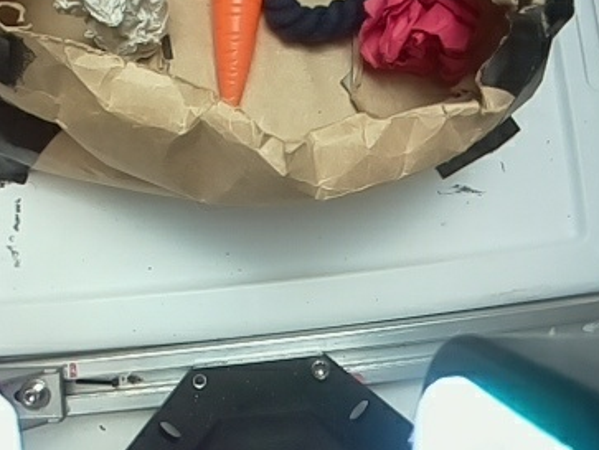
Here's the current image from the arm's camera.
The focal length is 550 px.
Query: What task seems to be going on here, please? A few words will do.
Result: Possibly picking items from a paper-lined container
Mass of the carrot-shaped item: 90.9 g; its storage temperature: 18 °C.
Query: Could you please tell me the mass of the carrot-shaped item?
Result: 90.9 g
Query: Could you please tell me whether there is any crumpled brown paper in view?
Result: Yes, there is crumpled brown paper in view.
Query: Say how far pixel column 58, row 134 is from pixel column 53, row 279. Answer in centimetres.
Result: 10.3 cm.
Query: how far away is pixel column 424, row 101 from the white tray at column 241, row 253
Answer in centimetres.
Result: 12.6 cm.
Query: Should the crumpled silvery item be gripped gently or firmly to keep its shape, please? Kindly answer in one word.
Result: Gently
